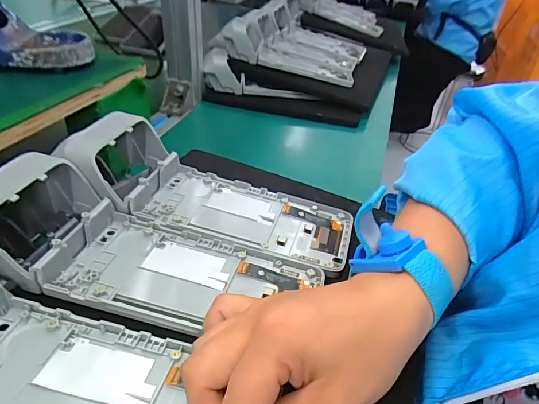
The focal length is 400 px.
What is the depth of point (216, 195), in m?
0.298
